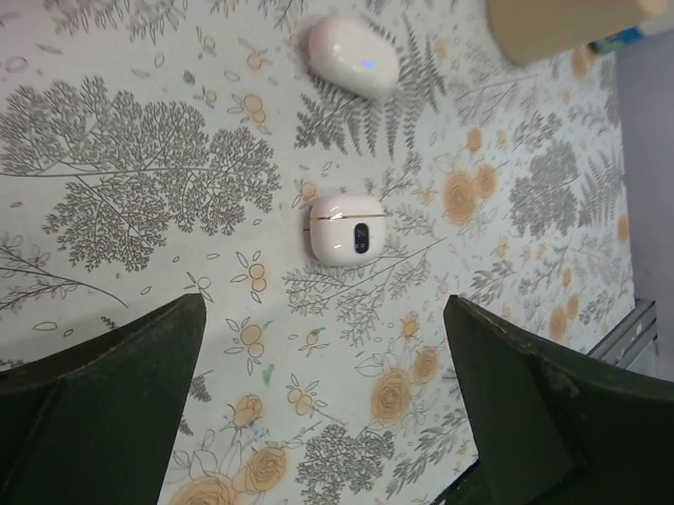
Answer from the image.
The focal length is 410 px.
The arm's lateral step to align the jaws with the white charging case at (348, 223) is 1.2 cm right.
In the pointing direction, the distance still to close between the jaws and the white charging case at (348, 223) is 9.3 cm.
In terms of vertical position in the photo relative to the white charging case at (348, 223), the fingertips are further down.
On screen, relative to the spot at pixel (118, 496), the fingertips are higher.
